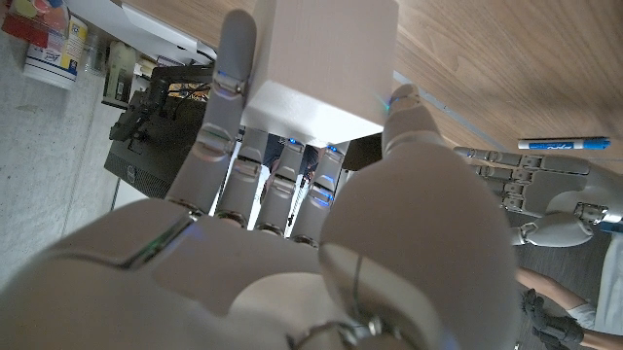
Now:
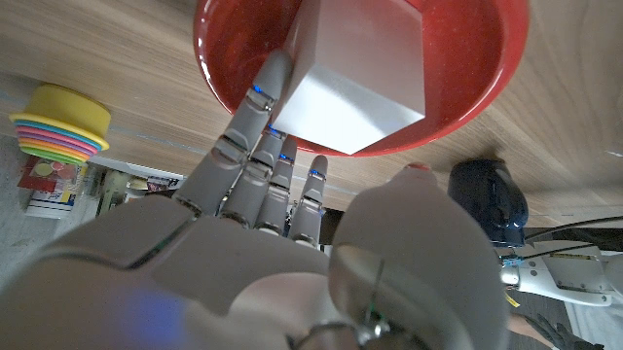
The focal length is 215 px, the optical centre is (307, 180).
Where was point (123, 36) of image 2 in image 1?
out of view
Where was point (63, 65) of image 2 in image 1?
out of view
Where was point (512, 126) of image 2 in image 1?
out of view
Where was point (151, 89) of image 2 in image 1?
out of view
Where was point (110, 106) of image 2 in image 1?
out of view
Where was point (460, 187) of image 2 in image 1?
out of view
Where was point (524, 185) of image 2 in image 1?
out of view
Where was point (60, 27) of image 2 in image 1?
out of view
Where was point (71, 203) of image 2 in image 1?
[74, 72]
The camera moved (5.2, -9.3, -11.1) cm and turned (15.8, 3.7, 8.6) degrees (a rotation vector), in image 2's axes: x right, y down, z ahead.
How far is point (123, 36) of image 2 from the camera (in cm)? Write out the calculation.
In image 1: out of view, so can't triangulate
Depth ≈ 17.5 cm
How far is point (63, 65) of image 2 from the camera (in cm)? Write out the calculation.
In image 1: out of view, so can't triangulate
Depth ≈ 21.8 cm
